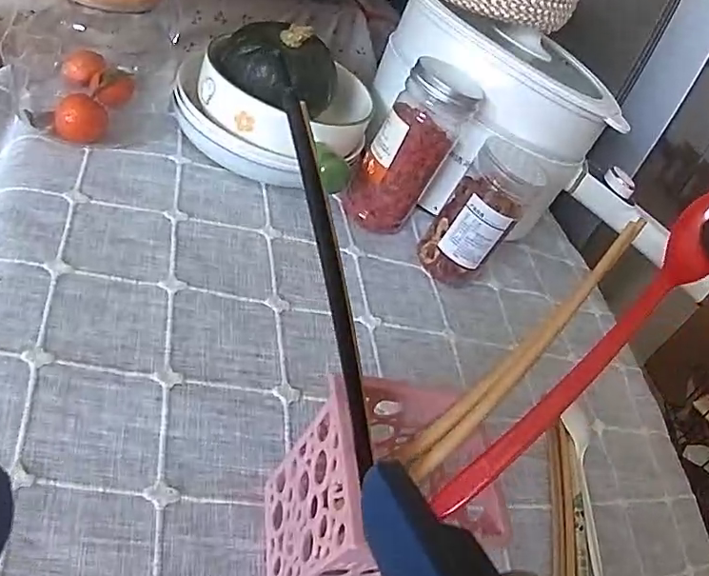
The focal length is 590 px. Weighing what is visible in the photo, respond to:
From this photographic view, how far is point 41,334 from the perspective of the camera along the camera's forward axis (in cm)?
28.7

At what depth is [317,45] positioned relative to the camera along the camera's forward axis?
46.3cm

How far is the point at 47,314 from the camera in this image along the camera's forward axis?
0.297 m

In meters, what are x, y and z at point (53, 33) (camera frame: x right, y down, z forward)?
(-0.205, -0.191, 0.355)

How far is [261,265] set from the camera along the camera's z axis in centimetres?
40.6

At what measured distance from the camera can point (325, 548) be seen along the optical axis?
0.213 metres

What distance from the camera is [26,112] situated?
39.8cm

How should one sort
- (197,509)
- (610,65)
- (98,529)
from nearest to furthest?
(98,529)
(197,509)
(610,65)

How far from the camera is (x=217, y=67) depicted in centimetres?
43.3

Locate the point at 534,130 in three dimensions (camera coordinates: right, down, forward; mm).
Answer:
(157, -130, 468)

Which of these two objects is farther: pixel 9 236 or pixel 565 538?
pixel 565 538

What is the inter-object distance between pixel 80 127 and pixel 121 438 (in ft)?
0.837

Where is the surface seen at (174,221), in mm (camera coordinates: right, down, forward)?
(-125, -48, 397)

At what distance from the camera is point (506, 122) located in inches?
18.31

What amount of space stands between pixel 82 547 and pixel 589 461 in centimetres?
37.7

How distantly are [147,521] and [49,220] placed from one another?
8.34 inches

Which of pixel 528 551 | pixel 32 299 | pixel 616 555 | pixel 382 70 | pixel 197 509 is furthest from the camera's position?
pixel 382 70

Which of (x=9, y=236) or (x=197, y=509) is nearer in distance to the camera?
(x=197, y=509)

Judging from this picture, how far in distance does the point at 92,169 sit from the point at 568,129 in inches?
15.37

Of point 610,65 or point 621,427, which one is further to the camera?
point 610,65

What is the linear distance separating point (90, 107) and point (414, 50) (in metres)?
0.277

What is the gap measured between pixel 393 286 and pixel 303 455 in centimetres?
22.3

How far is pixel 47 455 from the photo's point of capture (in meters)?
0.247
